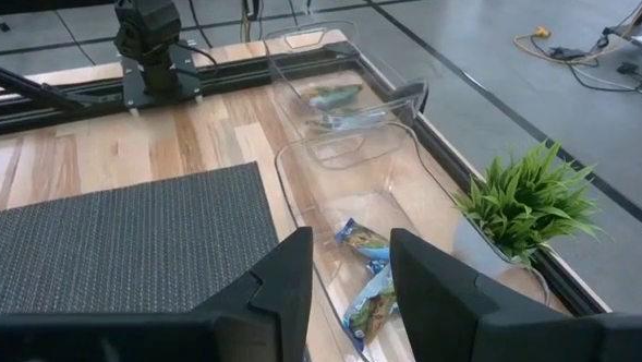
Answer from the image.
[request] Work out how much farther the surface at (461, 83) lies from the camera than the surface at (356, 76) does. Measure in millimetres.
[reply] 1664
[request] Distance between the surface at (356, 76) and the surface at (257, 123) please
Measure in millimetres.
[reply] 233
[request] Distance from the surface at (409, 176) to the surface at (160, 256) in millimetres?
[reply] 346
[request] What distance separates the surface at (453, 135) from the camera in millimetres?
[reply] 1956
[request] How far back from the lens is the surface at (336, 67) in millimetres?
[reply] 706
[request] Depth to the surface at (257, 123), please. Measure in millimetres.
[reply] 593
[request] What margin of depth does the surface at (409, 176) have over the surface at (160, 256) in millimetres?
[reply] 104
